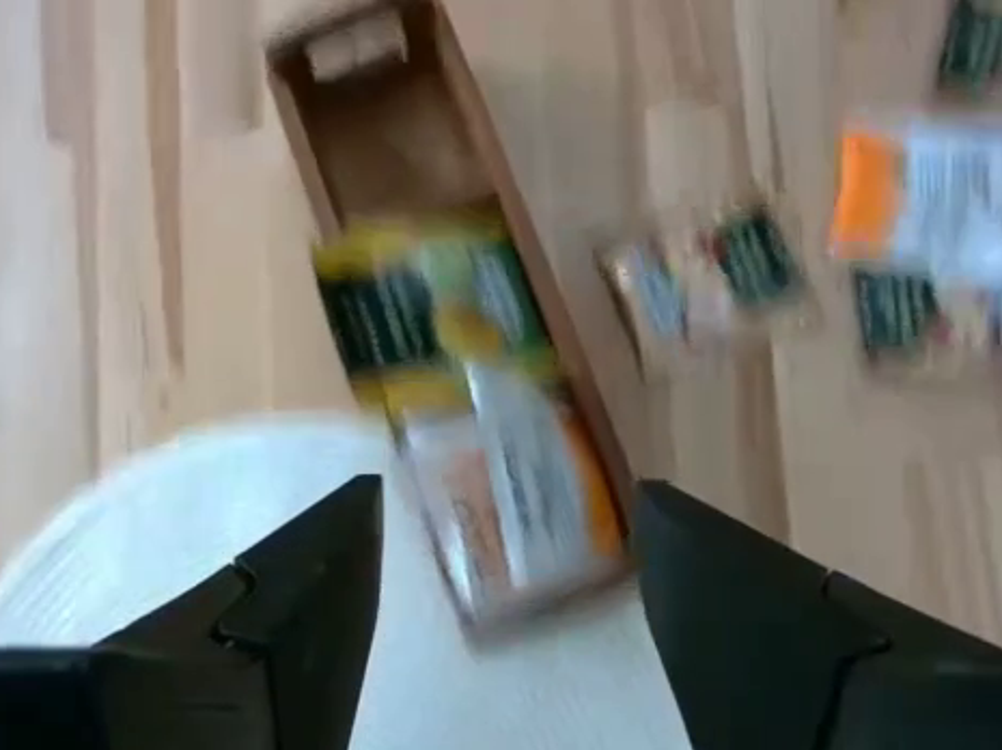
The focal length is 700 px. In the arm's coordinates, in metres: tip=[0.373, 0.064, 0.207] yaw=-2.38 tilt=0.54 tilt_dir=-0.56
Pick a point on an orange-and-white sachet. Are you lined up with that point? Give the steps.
Orange-and-white sachet: pixel (507, 485)
Where the gripper would land: (547, 518)
Error right in the picture ≈ -0.012 m
Error up in the picture ≈ 0.010 m
Picture right, in the arm's axes = (cos(yaw), sin(yaw)) = (cos(-2.38), sin(-2.38)) = (-0.724, -0.690)
Picture up, in the arm's axes = (-sin(yaw), cos(yaw)) = (0.690, -0.724)
Move = error right · picture right + error up · picture up = -0.012 · (-0.724, -0.690) + 0.010 · (0.690, -0.724) = (0.016, 0.001) m
Target = tip + move = (0.373, 0.064) + (0.016, 0.001) = (0.389, 0.065) m
Distance to move = √(0.016² + 0.001²) = 0.016 m
Lined up (within 0.02 m)? 0.016 < 0.02, so yes
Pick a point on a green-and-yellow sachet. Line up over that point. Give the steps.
Green-and-yellow sachet: pixel (410, 302)
Where the gripper would land: (547, 518)
Error right in the picture ≈ -0.048 m
Error up in the picture ≈ 0.077 m
Picture right, in the arm's axes = (cos(yaw), sin(yaw)) = (cos(-2.38), sin(-2.38)) = (-0.724, -0.690)
Picture up, in the arm's axes = (-sin(yaw), cos(yaw)) = (0.690, -0.724)
Move = error right · picture right + error up · picture up = -0.048 · (-0.724, -0.690) + 0.077 · (0.690, -0.724) = (0.088, -0.023) m
Target = tip + move = (0.373, 0.064) + (0.088, -0.023) = (0.461, 0.041) m
Distance to move = √(0.088² + (-0.023)²) = 0.091 m
Lined up before the move (within 0.02 m)? 0.091 ≥ 0.02, so no
